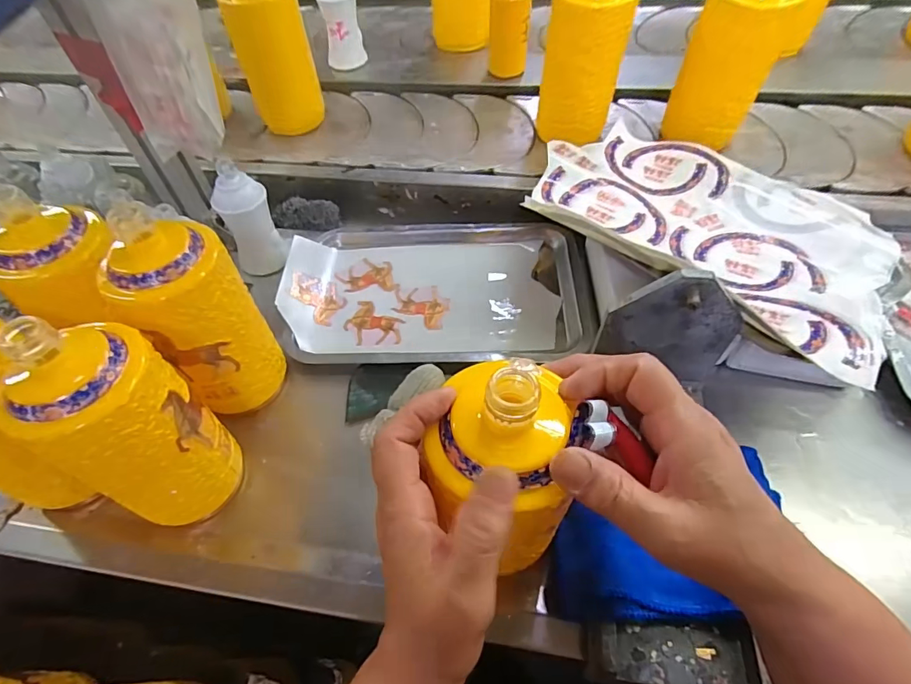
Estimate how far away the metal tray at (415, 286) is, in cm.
49.6
